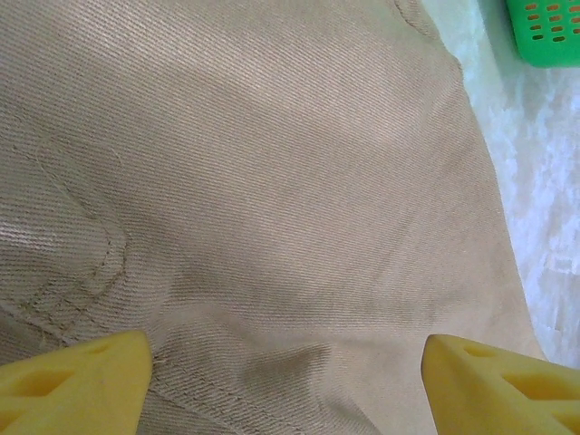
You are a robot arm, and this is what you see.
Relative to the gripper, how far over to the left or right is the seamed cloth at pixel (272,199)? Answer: 0.6 centimeters to the left.
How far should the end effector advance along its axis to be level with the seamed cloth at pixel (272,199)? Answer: ~7.1 centimeters.
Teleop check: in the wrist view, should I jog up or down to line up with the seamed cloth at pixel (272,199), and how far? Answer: 1.3 centimeters up.
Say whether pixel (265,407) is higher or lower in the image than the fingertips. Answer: Lower.
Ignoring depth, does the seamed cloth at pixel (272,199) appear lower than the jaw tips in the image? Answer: No.
